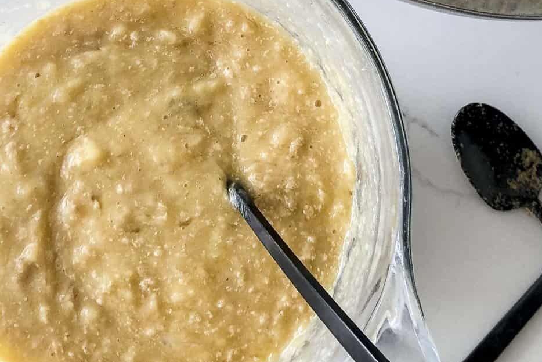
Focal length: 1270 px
Q: Let's figure out how wide the black spoon bowl near 498,158 is. [inches] Return JSON.
A: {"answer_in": 1.3}
Q: Checking: how far is the black spoon near 328,308 from my camera right now in inches? Return JSON.
A: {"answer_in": 18.5}
Q: How big is the black spoon bowl near 498,158 along its longest side in inches? Return JSON.
A: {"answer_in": 2.2}
